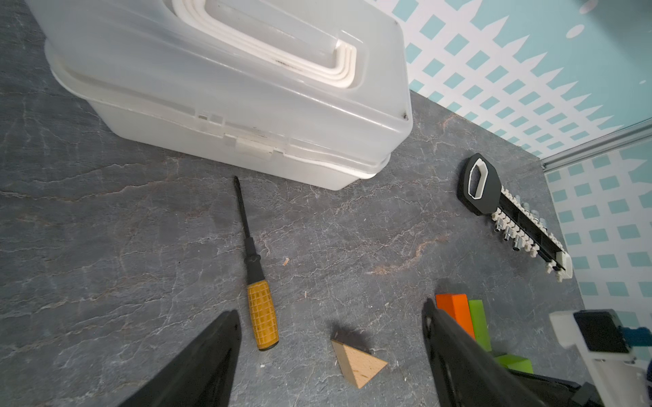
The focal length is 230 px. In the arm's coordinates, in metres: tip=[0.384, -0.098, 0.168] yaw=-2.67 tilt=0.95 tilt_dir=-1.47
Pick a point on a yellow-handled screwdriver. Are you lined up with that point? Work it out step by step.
Yellow-handled screwdriver: at (263, 317)
Where the gripper would land if lowered straight down: (262, 311)
Gap right in the image ≈ 0.002 m
Gap up in the image ≈ -0.004 m
Image right, in the arm's axes = (cos(yaw), sin(yaw)) = (cos(-2.67), sin(-2.67)) = (-0.891, -0.454)
Image up, in the arm's axes = (-sin(yaw), cos(yaw)) = (0.454, -0.891)
Move = gap right * image right + gap up * image up = 0.002 * (-0.891, -0.454) + (-0.004) * (0.454, -0.891) = (-0.004, 0.003) m
New position = tip + move = (0.384, -0.098) + (-0.004, 0.003) = (0.380, -0.095) m
Length of the move = sqrt((-0.004)^2 + 0.003^2) = 0.005 m
Lined up (within 0.02 m)? 0.005 < 0.02, so yes
